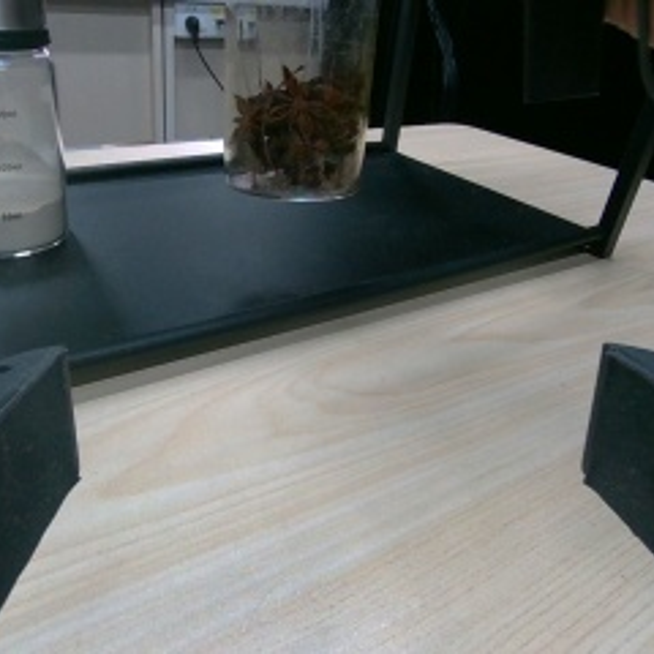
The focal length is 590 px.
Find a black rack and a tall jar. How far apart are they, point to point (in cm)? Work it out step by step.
Black rack: pixel (197, 265), depth ≈ 27.9 cm
Tall jar: pixel (301, 42), depth ≈ 23.4 cm
Gap in the image plane ≈ 9.7 cm
Depth gap = 27.9 - 23.4 = 4.5 cm
Distance = √(gap in the image plane² + depth gap²) = √(9.7² + 4.5²) = 10.7 cm
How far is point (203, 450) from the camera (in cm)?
18.6
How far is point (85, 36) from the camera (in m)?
1.47
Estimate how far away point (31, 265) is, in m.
0.26
